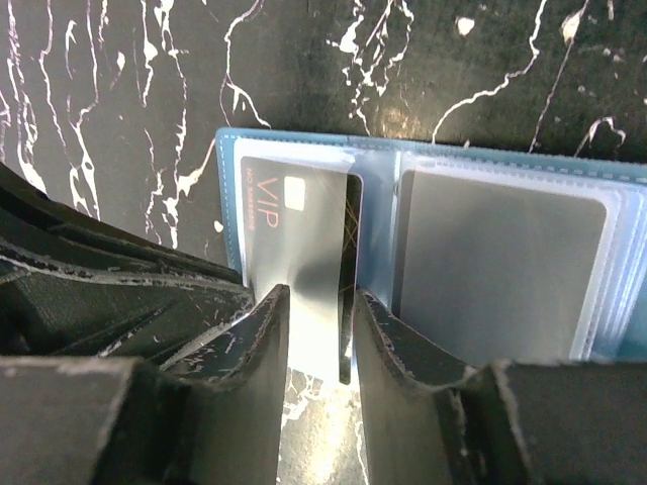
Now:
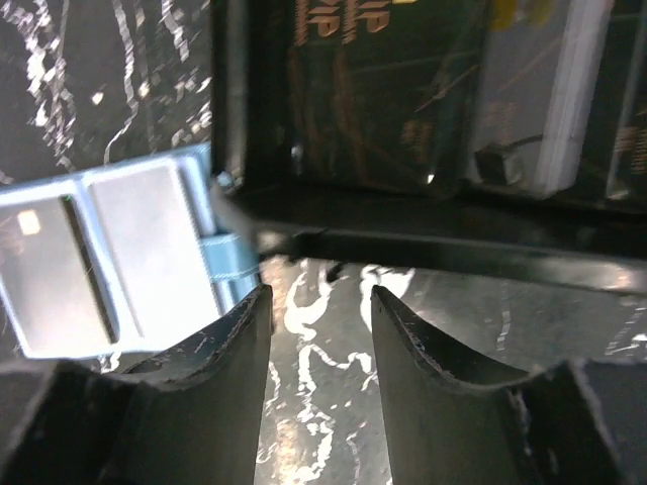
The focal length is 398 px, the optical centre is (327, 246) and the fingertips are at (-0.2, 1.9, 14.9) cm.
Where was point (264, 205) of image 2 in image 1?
out of view
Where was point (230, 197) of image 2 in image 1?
out of view
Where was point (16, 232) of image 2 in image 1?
[278, 200]
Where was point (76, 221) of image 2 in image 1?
[356, 214]
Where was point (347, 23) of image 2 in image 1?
out of view
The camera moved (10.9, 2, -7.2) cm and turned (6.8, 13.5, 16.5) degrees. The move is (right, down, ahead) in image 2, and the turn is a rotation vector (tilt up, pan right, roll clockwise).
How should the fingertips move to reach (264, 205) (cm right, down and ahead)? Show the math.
Same point in image 1: out of view, so can't triangulate
Depth ≈ 13.1 cm
Right of the camera = (x − centre x) × depth / focal length = (264 − 327) × 13.1 / 398 = -2.1 cm
Down from the camera = (y − centre y) × depth / focal length = (205 − 246) × 13.1 / 398 = -1.3 cm
Offset = (right, down, depth) − fingertips = (-2.1, -1.3, 13.1) − (-0.2, 1.9, 14.9) = (-1.9, -3.2, -1.8) cm
Would closing now pinch that exact spot? no
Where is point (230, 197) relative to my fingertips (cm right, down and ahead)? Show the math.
Same point in image 1: out of view, so can't triangulate
Depth ≈ 13.8 cm
Right of the camera = (x − centre x) × depth / focal length = (230 − 327) × 13.8 / 398 = -3.4 cm
Down from the camera = (y − centre y) × depth / focal length = (197 − 246) × 13.8 / 398 = -1.7 cm
Offset = (right, down, depth) − fingertips = (-3.4, -1.7, 13.8) − (-0.2, 1.9, 14.9) = (-3.2, -3.6, -1.1) cm
Would closing now pinch that exact spot? no
